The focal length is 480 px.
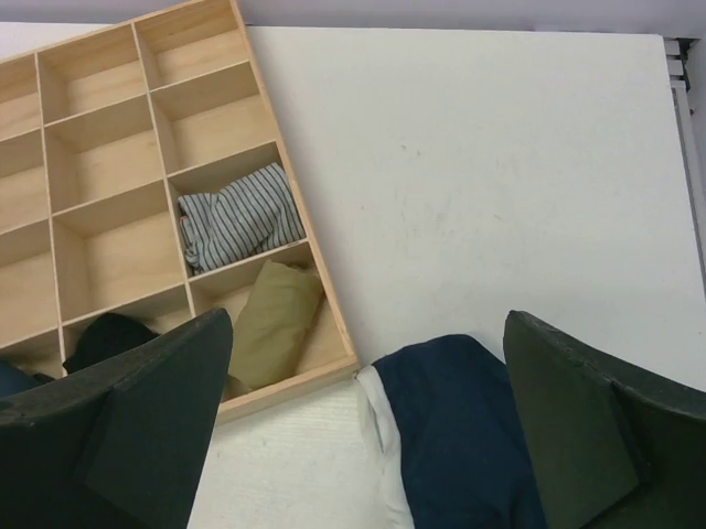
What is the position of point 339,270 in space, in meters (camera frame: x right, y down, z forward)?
(-0.012, 0.006, 0.448)

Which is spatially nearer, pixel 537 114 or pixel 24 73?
pixel 537 114

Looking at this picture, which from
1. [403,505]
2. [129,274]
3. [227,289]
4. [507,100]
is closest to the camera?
[403,505]

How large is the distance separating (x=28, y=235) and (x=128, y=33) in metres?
0.254

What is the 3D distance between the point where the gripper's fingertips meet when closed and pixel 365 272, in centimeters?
29.5

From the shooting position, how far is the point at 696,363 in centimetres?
37.7

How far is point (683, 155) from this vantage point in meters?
0.462

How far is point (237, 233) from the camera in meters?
0.417

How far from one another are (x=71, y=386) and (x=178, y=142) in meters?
0.483

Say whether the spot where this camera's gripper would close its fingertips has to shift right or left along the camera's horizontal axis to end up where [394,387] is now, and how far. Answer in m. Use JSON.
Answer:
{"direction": "right", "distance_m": 0.029}

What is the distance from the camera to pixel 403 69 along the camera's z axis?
0.534 m

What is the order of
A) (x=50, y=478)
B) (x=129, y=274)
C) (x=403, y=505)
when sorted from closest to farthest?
(x=50, y=478) < (x=403, y=505) < (x=129, y=274)

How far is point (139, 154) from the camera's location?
526mm

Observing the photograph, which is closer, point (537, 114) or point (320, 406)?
point (320, 406)

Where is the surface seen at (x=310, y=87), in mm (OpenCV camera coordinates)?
(-47, -198, 538)

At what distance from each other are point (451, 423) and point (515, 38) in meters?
0.431

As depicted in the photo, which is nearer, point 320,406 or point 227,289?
point 320,406

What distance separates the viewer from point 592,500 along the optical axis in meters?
0.088

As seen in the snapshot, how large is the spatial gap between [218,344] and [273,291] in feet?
0.839

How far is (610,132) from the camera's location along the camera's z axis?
0.473 meters

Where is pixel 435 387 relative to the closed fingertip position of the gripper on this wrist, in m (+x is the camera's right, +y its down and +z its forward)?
(0.062, 0.080, 0.230)

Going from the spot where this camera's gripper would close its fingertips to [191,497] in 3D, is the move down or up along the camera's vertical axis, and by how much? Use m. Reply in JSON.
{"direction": "down", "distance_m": 0.039}

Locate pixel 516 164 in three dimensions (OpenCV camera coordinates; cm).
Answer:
(16.4, -10.0, 47.1)

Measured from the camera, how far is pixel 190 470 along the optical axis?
0.118 meters

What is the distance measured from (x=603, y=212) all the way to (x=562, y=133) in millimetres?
96

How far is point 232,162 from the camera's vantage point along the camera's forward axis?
0.462 m

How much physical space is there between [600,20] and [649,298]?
32.7 centimetres
